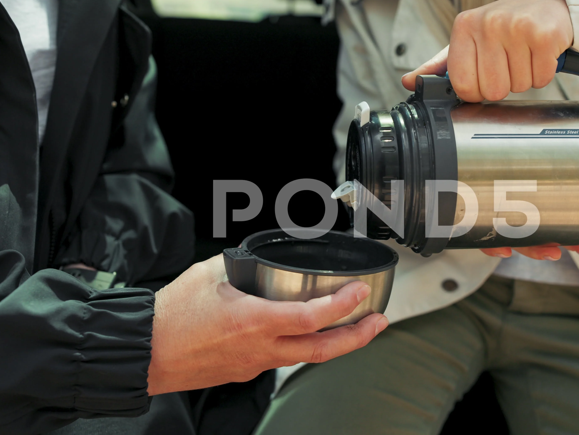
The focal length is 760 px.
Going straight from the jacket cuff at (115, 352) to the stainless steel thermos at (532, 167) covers 319 mm.
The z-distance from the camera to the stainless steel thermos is 548 mm.
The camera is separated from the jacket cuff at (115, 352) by 517 mm.
